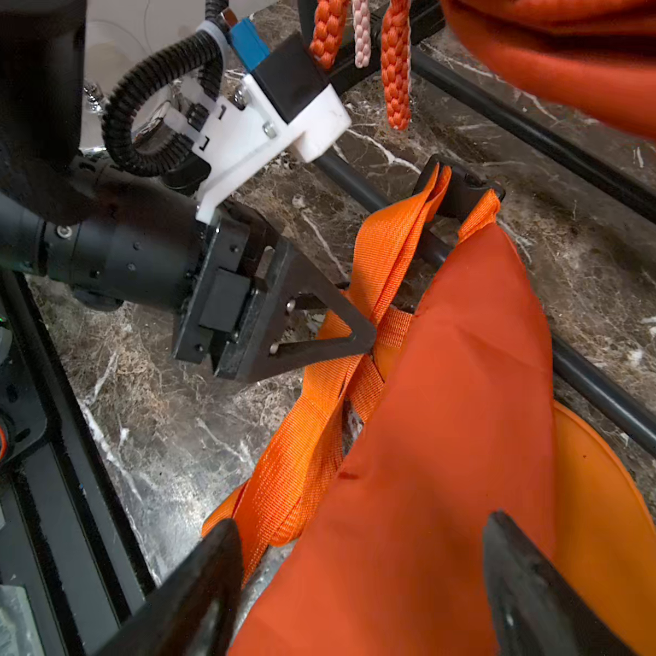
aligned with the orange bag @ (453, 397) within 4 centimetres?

No

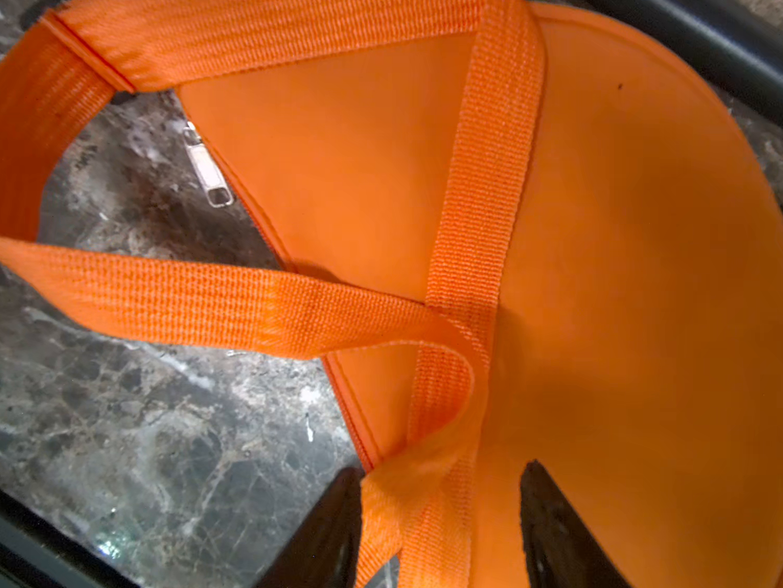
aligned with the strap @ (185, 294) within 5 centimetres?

No

